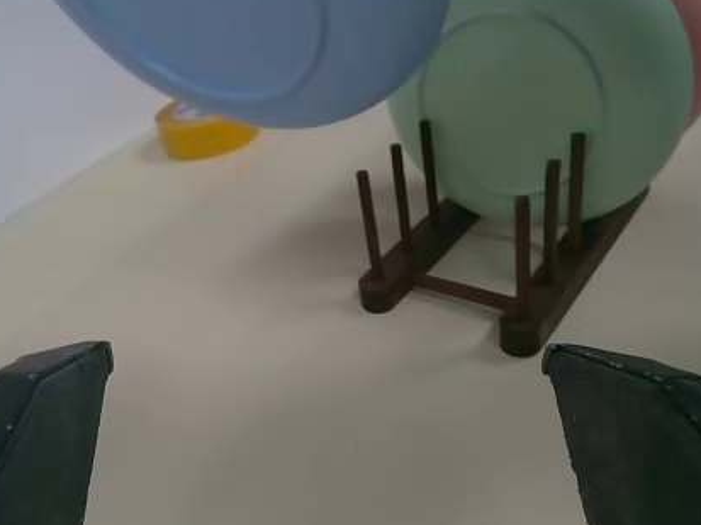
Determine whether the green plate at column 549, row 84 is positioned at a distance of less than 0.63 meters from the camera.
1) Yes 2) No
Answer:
1
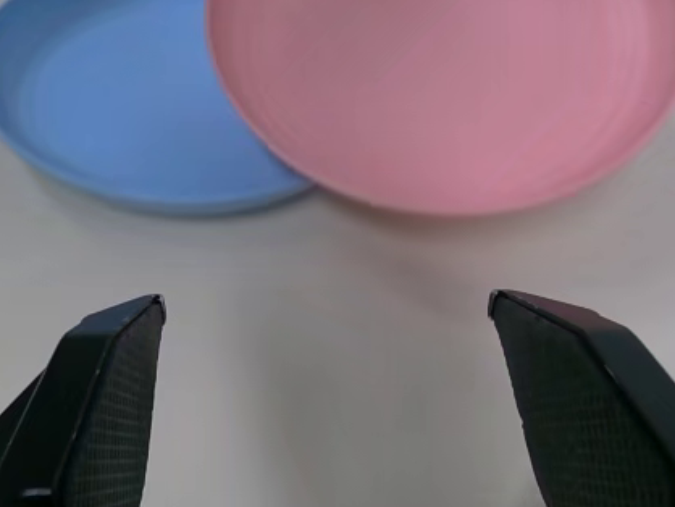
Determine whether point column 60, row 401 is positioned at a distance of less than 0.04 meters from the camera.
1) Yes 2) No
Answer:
2
